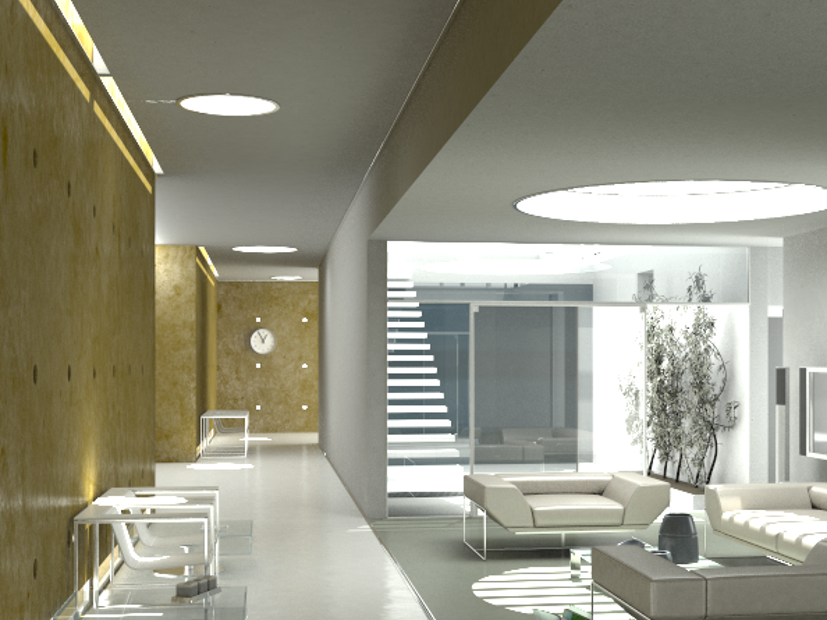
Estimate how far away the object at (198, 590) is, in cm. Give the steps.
Edge pixels: (172, 599), (218, 586)
Real size ≈ 24.9 cm
Size in the image = √((218 - 172)² + (599 - 586)²) = 48 px
Focal length ≈ 1230 px
Distance = focal length · real size / size in the image = 1230 · 24.9 / 48 = 638.1 cm
